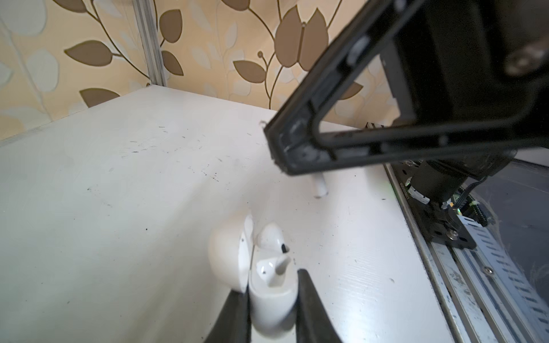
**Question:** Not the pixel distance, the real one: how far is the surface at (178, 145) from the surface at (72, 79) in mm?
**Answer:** Around 320 millimetres.

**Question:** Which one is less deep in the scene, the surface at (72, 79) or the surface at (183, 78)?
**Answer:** It looks like the surface at (72, 79) is nearer.

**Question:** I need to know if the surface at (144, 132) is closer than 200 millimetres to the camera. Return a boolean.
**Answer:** False

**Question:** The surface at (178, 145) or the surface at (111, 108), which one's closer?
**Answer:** Should be the surface at (178, 145).

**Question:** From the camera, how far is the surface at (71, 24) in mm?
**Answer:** 424 millimetres, roughly.

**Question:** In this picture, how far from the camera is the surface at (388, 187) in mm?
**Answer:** Roughly 368 millimetres from the viewpoint.

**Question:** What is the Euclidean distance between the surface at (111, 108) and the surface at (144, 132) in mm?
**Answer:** Looks like 157 millimetres.

